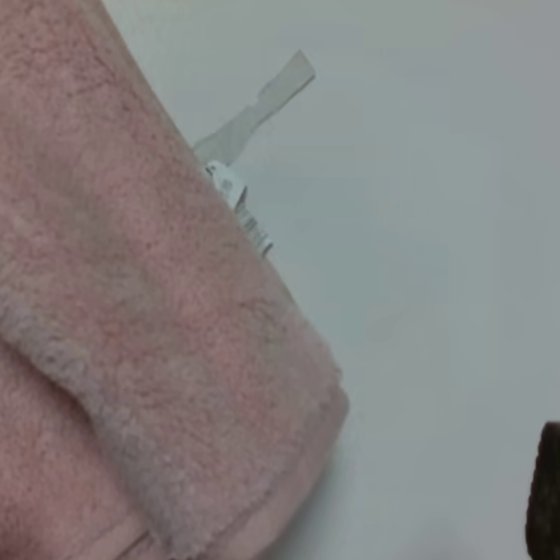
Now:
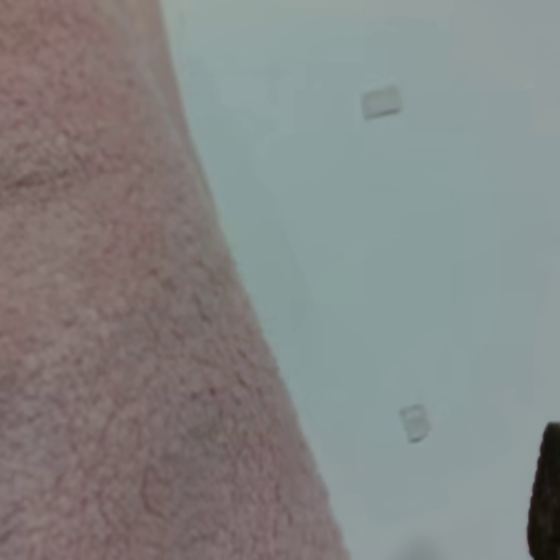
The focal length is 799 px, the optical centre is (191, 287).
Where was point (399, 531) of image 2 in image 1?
[174, 16]
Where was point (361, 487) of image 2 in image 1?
out of view
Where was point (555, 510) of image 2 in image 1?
on the gripper
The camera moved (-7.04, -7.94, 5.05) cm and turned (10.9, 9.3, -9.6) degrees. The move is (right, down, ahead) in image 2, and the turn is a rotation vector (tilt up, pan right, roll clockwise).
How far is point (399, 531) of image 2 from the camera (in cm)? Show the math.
In image 1: (174, 16)
Lens distortion: small
Without the rotation = (174, 16) rotated by (-10.9, -9.3, 9.6) degrees = (78, 165)
Shift in y = 165 − 531 = -366 px
Pixels from centre = 165 − 287 = -122 px
Depth = (focal length × move down − pixels from centre × move ahead) ÷ shift = (799 × (-7.94) − (-122) × 5.05) ÷ (-366) = (-6344.06 − (-616.1)) ÷ (-366) = -5727.96 ÷ (-366) = 15.7 cm
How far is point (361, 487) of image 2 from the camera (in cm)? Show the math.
In image 1: out of view, so can't triangulate
Depth ≈ 15.8 cm
